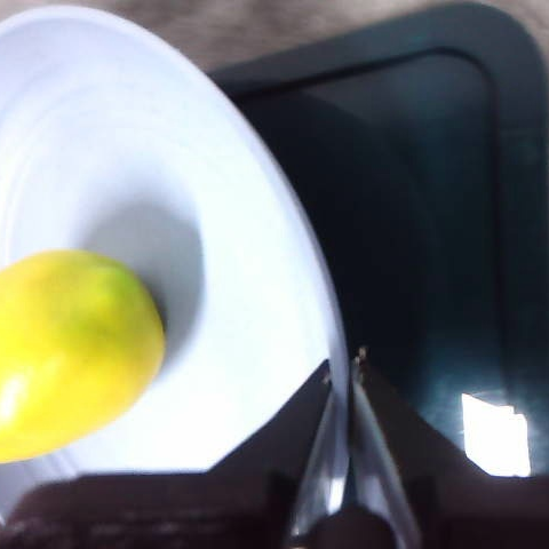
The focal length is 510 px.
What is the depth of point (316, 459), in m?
0.091
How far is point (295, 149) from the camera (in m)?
0.160
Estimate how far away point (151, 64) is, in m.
0.139
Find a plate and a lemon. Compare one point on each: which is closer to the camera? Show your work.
Plate: pixel (142, 160), depth ≈ 16.2 cm
Lemon: pixel (55, 356), depth ≈ 13.8 cm
Depths: 13.8 < 16.2
Closer to the camera: lemon
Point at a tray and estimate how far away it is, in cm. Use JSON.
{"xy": [450, 229], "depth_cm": 14.2}
